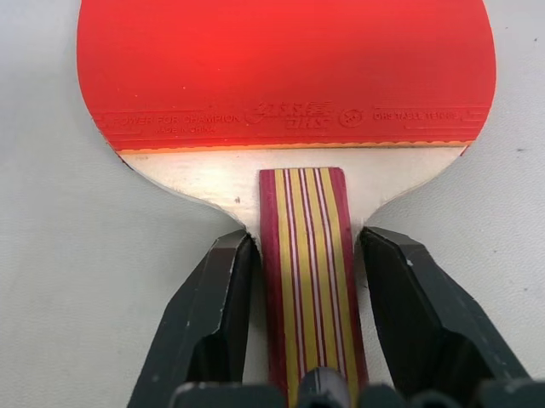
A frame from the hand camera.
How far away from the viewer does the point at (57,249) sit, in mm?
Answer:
around 102 mm
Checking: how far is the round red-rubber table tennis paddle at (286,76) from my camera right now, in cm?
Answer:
around 10.5 cm
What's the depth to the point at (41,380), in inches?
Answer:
around 3.5 in
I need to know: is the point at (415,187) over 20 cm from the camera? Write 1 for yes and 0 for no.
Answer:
0
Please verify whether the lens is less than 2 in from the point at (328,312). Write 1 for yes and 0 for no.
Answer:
0
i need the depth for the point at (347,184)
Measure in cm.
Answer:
around 9.7 cm
